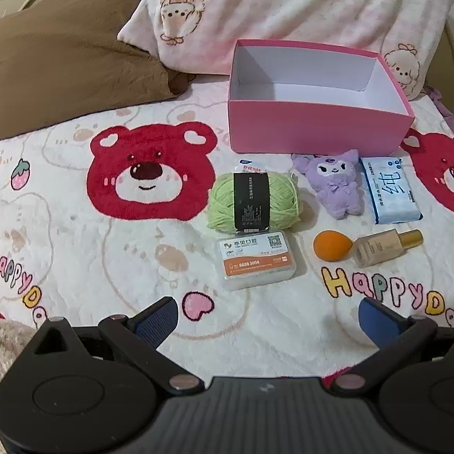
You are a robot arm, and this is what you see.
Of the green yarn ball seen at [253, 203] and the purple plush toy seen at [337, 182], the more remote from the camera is the purple plush toy.
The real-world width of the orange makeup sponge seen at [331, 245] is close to 0.049 m.
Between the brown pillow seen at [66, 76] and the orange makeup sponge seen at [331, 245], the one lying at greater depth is the brown pillow.
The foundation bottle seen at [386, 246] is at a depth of 0.357 m.
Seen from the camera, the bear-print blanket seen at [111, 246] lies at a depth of 0.365 m.
